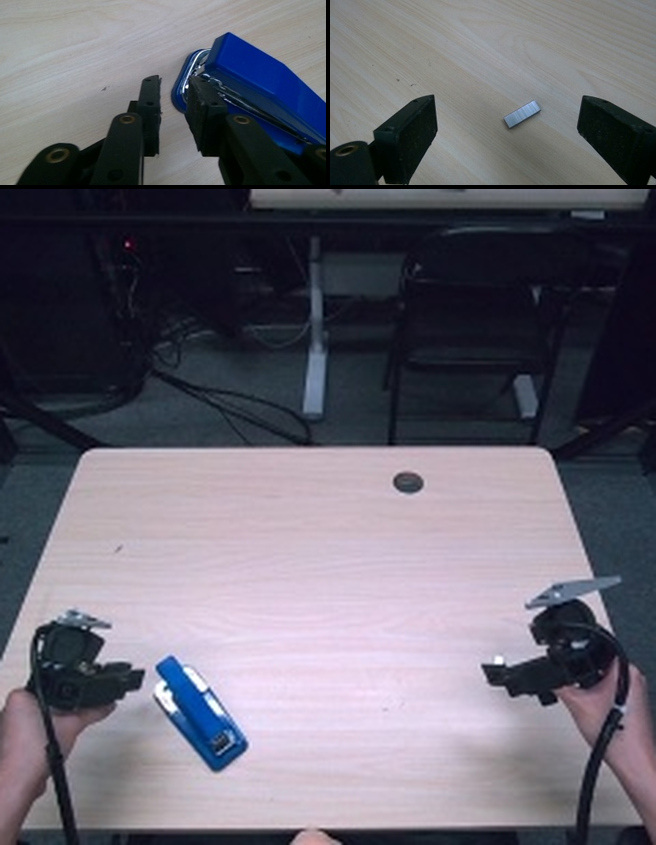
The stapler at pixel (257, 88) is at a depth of 11 centimetres.
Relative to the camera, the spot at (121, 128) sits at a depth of 7 centimetres.
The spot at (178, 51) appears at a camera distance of 17 centimetres.
